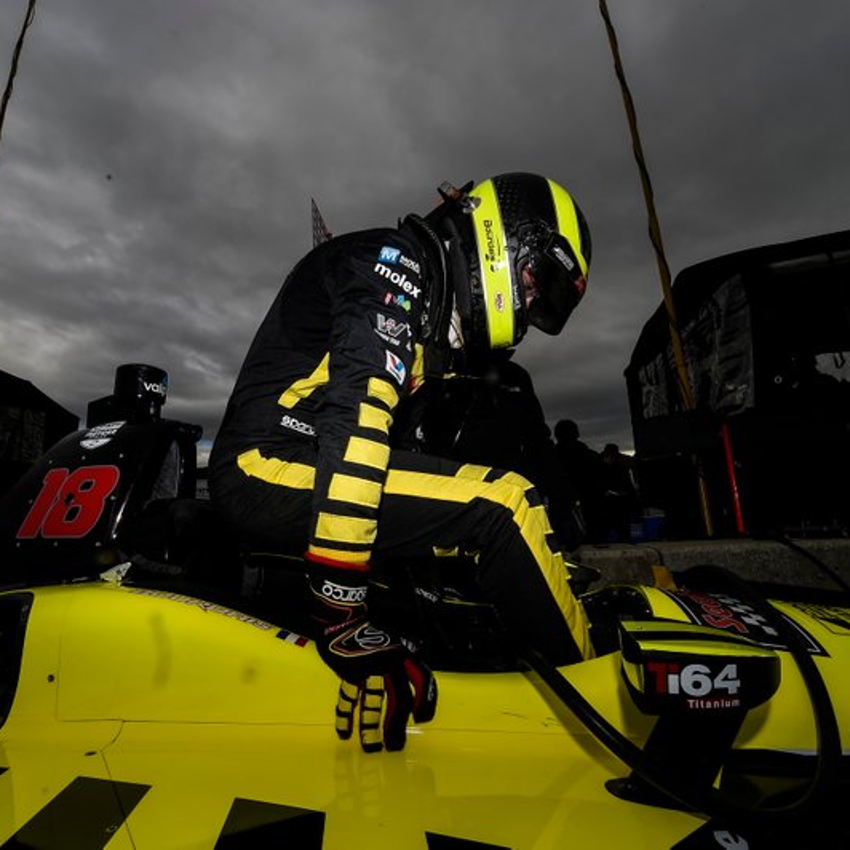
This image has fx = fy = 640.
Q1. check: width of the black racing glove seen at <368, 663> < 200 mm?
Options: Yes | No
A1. Yes

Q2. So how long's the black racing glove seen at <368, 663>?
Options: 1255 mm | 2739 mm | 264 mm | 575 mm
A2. 264 mm

